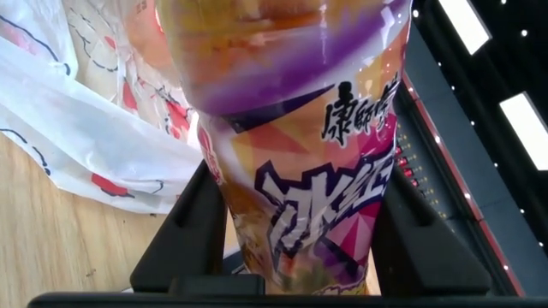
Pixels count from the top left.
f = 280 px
Question: which one is more distant point [182, 232] or point [91, 165]
Answer: point [91, 165]

Question: which one is more distant point [501, 142] or point [26, 17]
Answer: point [501, 142]

Question: which one is more distant point [51, 18] or point [162, 113]
Answer: point [162, 113]

Question: In this picture, how far from the camera is point [306, 190] in cm?
Answer: 7.1

